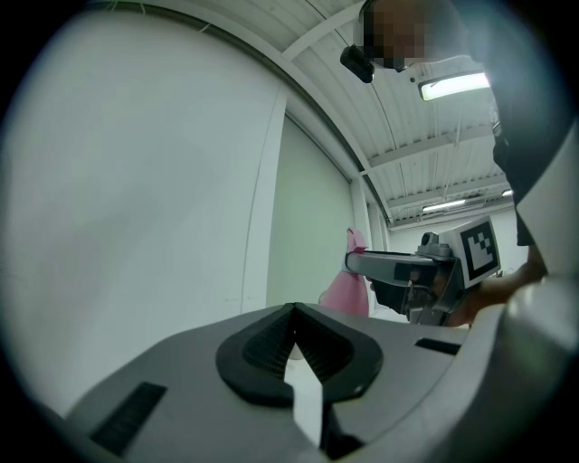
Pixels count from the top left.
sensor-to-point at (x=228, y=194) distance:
16.8 inches
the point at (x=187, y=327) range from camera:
10.3 inches
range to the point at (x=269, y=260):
26.6 inches
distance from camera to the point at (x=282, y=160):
36.2 inches
